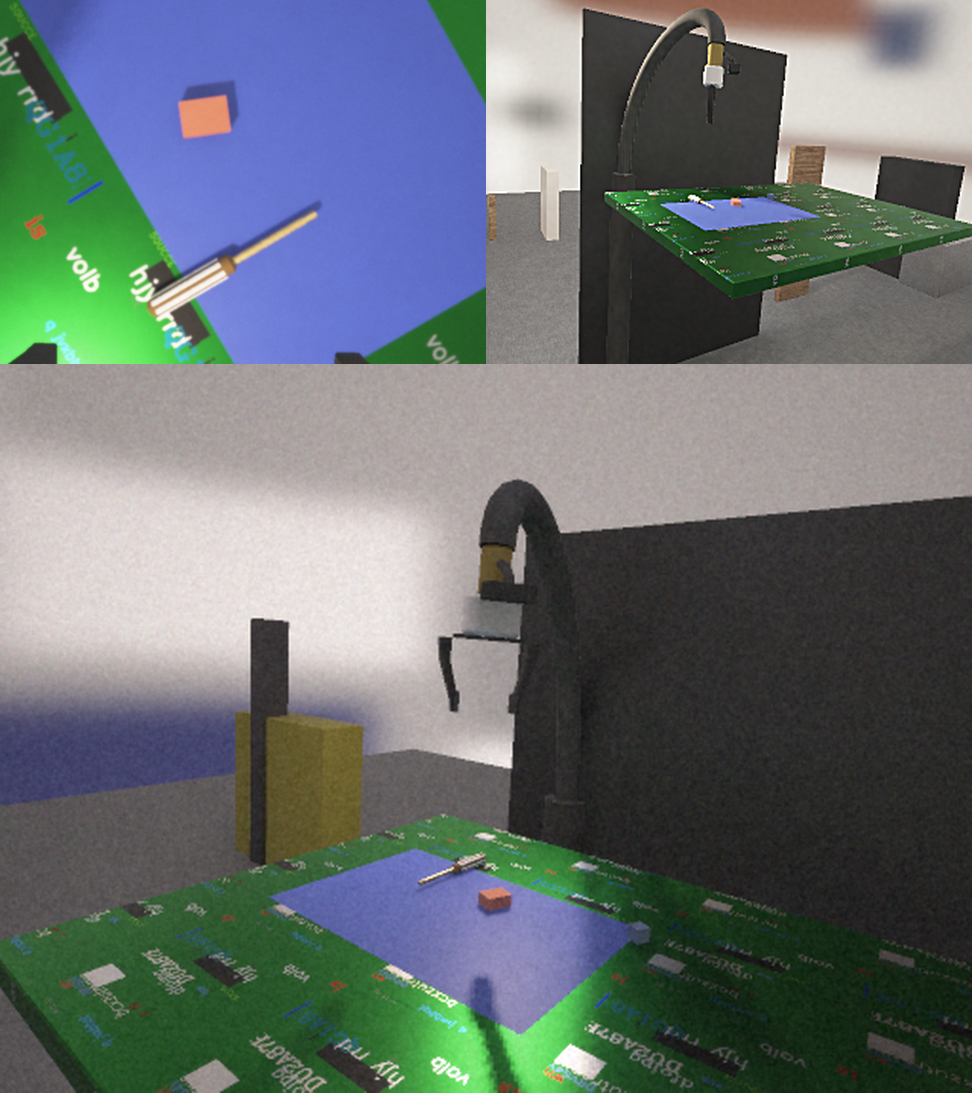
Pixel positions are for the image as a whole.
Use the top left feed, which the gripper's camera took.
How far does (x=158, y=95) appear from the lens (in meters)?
0.38

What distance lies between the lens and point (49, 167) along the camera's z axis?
37.3cm

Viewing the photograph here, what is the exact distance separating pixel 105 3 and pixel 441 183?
286mm

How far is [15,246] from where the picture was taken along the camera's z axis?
37.2cm

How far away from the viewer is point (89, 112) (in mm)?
375

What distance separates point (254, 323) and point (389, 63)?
22.1 centimetres

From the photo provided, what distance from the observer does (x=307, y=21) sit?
389 mm

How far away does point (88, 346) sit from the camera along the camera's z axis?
379mm

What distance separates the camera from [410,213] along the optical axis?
401 millimetres

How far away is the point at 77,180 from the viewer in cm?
37.5

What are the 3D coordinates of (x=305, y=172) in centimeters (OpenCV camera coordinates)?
(4.7, -0.7, 39.2)

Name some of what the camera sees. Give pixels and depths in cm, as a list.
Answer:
- screwdriver (214, 272): 37.2 cm
- block (205, 117): 36.8 cm

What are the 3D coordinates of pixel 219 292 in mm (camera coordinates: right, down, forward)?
(-18, 84, 387)
